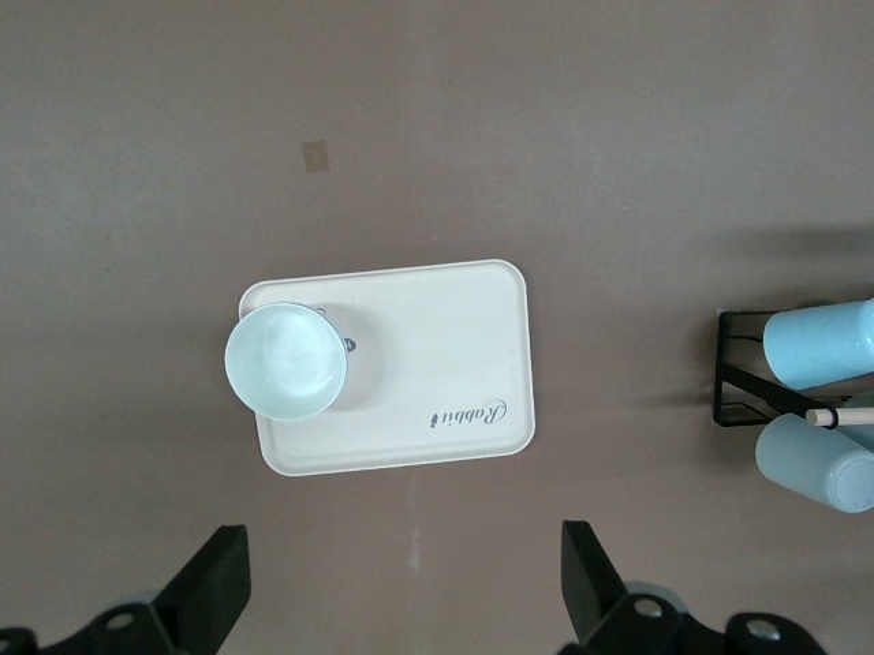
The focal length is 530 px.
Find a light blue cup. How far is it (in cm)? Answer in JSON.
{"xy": [817, 347], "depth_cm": 45.3}
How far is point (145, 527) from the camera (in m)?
0.61
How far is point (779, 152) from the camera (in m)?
0.56
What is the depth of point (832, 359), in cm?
44.5
